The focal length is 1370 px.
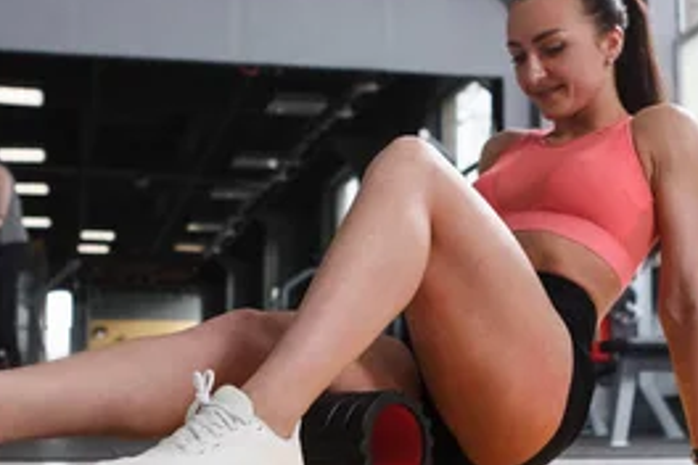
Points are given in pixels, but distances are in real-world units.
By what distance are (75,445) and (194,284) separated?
17582 millimetres

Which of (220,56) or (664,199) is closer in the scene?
(664,199)

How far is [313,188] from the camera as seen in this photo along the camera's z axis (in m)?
14.6

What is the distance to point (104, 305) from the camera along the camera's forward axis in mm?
22874

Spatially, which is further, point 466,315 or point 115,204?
point 115,204

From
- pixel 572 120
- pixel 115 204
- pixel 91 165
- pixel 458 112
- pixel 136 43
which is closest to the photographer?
pixel 572 120

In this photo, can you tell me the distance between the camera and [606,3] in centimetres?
177

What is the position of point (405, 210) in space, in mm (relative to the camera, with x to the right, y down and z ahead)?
(60, -23, 1447)

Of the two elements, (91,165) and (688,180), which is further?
(91,165)

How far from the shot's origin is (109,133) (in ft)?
41.4

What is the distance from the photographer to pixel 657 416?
273 inches

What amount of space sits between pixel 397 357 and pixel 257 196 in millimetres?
13283

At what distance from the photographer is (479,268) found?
1.49 m

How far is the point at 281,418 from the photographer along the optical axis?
137cm

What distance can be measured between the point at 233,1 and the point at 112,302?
15894 millimetres

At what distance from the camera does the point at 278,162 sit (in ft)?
43.0

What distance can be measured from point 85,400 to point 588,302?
62cm

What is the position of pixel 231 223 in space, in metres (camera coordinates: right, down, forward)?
(-1.48, -0.11, 17.24)

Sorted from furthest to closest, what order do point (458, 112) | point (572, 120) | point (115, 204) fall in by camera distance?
point (115, 204) > point (458, 112) > point (572, 120)

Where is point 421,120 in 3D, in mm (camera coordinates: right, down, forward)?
(545, -843, 10352)

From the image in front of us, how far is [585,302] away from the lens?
5.55ft

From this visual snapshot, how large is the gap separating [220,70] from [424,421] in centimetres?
843

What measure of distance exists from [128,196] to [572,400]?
14574 mm
